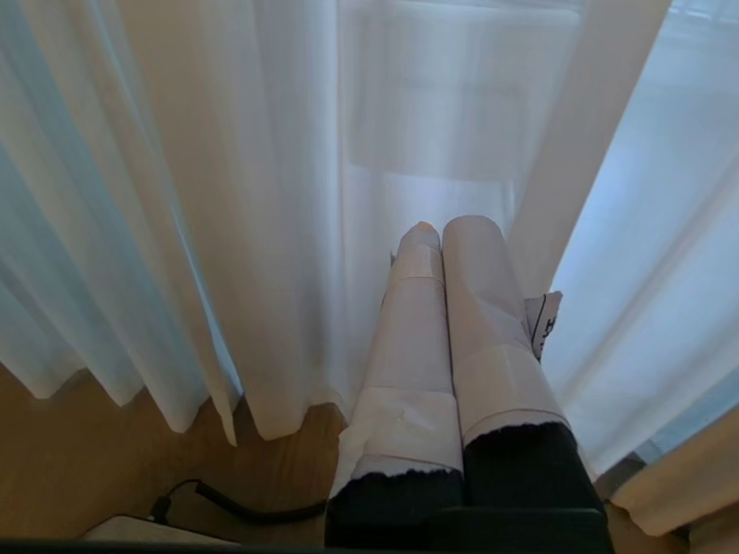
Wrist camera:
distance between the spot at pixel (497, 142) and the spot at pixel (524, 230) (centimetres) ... 13
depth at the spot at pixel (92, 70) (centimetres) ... 51
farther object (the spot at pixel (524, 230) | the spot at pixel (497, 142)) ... spot at pixel (524, 230)
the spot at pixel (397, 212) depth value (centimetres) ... 69
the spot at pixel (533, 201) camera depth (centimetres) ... 60
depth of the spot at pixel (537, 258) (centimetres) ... 67
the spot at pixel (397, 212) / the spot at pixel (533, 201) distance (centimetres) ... 18
